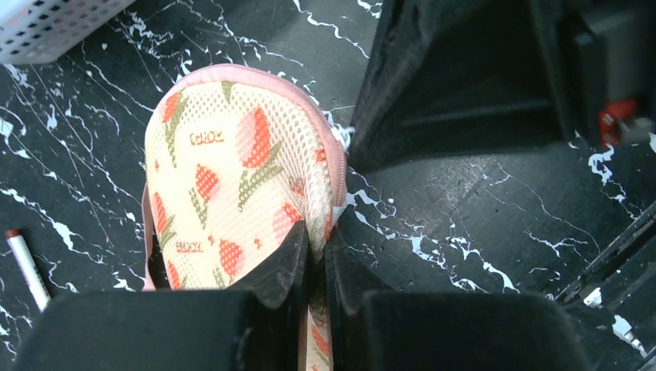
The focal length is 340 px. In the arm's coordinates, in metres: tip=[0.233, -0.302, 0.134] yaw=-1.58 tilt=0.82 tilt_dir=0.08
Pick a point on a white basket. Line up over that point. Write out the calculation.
White basket: at (44, 26)
Spot straight below the gripper: (334, 203)
Gap right in the image ≈ -0.196 m
Gap up in the image ≈ 0.125 m
Image right, in the arm's axes = (cos(yaw), sin(yaw)) = (cos(-1.58), sin(-1.58)) = (-0.009, -1.000)
Image up, in the arm's axes = (-sin(yaw), cos(yaw)) = (1.000, -0.009)
Move = gap right × image right + gap up × image up = -0.196 × (-0.009, -1.000) + 0.125 × (1.000, -0.009) = (0.127, 0.195) m
Target = tip + move = (0.233, -0.302) + (0.127, 0.195) = (0.360, -0.107) m
Length of the move = √(0.127² + 0.195²) = 0.233 m
Lined up before moving (within 0.02 m)? 0.233 ≥ 0.02, so no
